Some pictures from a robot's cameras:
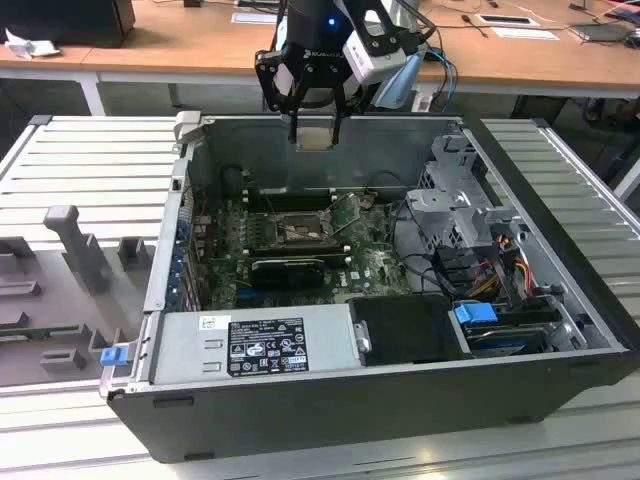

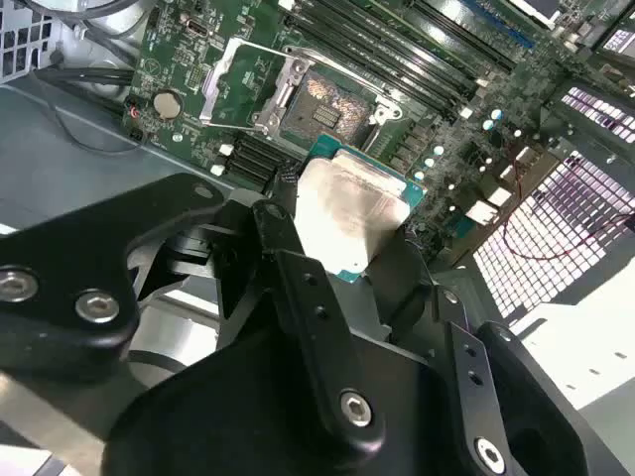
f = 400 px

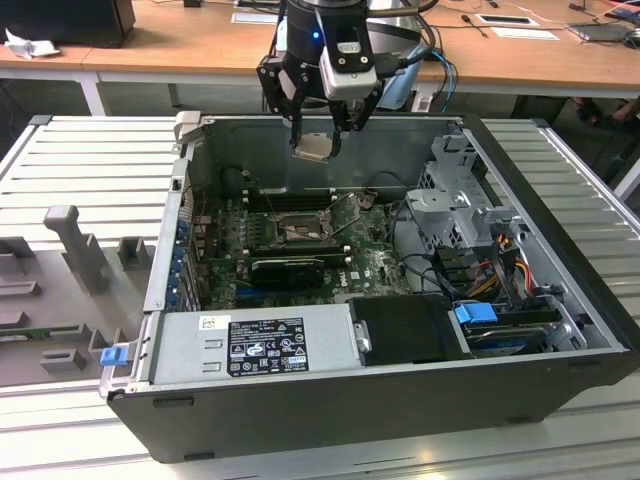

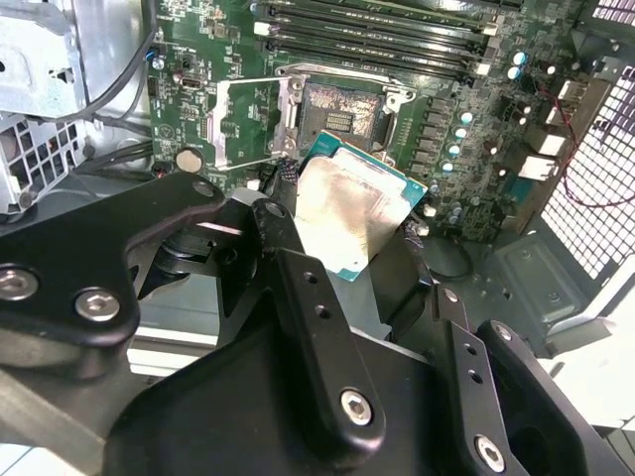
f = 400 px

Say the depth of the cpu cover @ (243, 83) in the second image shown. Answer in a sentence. The image puts the cpu cover @ (243, 83) in the second image shown at a depth of 11.7 inches.
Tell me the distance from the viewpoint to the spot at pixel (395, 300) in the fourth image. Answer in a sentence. From where the picture was taken, the spot at pixel (395, 300) in the fourth image is about 5.1 inches away.
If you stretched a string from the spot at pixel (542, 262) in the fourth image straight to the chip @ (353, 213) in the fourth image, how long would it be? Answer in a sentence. As the crow flies, the spot at pixel (542, 262) in the fourth image to the chip @ (353, 213) in the fourth image is 7.9 inches.
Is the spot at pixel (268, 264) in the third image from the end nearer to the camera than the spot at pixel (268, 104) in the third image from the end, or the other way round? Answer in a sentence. Between the spot at pixel (268, 104) in the third image from the end and the spot at pixel (268, 264) in the third image from the end, the lens is nearest to the spot at pixel (268, 264) in the third image from the end.
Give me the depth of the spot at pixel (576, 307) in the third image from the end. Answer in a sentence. Along the camera's viewing axis, the spot at pixel (576, 307) in the third image from the end is 9.1 inches out.
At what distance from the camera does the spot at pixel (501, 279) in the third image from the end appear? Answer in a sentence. The spot at pixel (501, 279) in the third image from the end has a depth from the camera of 11.8 inches.
